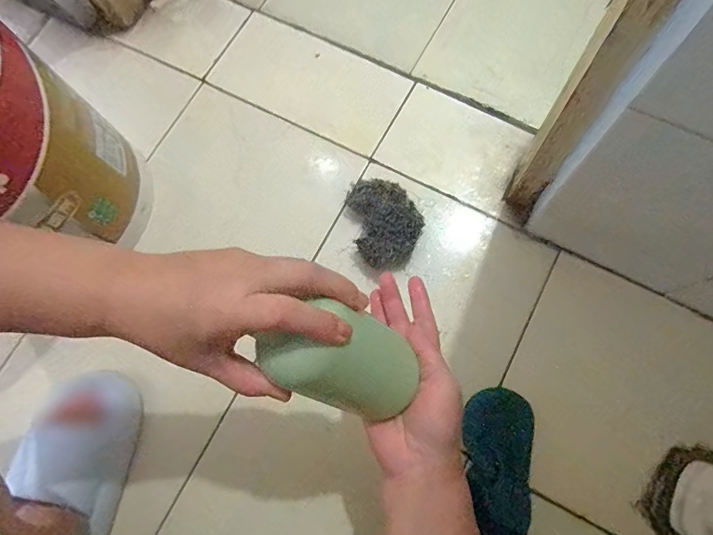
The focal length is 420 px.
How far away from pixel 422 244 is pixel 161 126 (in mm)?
438

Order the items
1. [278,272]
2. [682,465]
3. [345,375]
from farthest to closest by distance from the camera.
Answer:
[682,465], [345,375], [278,272]

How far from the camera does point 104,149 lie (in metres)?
0.539

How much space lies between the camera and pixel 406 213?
0.561 meters

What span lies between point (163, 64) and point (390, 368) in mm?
659

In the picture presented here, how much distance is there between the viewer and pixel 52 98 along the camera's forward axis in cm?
45.2

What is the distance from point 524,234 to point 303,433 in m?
0.402

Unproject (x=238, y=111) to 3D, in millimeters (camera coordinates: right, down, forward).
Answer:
(-178, -239, 660)

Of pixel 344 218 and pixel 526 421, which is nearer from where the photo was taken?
pixel 526 421

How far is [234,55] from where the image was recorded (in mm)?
698

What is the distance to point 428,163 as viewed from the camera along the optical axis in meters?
0.619

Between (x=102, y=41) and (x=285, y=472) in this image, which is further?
(x=102, y=41)

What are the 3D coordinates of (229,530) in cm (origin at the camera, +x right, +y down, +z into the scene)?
(-15.6, 32.8, 53.9)

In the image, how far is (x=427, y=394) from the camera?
0.310 metres

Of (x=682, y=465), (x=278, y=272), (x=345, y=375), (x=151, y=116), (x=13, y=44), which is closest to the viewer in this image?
(x=278, y=272)

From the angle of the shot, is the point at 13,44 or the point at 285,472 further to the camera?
the point at 285,472

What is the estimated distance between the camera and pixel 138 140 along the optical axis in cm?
66.2

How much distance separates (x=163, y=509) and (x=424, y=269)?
1.471 ft

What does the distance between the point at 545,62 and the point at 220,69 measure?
0.537 meters

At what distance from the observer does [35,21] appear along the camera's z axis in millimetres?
742

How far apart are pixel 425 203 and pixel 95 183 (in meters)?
0.413

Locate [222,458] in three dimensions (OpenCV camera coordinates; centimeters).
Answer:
(-16.9, 24.6, 55.4)

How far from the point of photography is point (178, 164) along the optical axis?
650 millimetres
